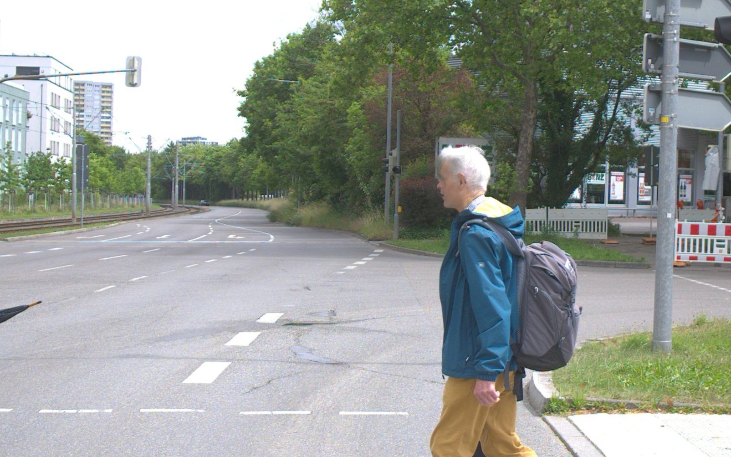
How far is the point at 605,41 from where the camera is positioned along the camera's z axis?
42.1 m

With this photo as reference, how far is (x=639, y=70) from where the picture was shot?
1767 inches

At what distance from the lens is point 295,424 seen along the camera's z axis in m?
10.7

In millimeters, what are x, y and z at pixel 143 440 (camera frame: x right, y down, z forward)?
(-1413, 1338, 9931)

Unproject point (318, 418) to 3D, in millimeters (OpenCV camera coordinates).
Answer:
(-332, 1325, 10984)

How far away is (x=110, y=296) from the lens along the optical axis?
76.9ft

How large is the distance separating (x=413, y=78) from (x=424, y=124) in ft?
10.2

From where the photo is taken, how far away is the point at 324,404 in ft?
38.6

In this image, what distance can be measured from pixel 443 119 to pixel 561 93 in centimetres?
643

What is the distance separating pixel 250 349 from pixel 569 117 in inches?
1521

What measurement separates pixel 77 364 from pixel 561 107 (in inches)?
1579

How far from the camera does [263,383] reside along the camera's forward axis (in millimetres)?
12878

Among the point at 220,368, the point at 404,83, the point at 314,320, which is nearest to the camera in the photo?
the point at 220,368

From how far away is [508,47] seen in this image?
4527 cm

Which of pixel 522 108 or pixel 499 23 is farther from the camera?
pixel 522 108

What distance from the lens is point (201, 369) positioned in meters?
13.8

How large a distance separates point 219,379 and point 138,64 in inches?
1626

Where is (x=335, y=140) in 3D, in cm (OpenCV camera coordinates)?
(-139, -404, 7179)

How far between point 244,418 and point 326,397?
1.22 metres

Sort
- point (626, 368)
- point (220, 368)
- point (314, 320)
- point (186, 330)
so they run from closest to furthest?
point (626, 368) < point (220, 368) < point (186, 330) < point (314, 320)

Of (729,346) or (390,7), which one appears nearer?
(729,346)

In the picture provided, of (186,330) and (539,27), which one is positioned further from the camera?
(539,27)

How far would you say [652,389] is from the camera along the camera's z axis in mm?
11633
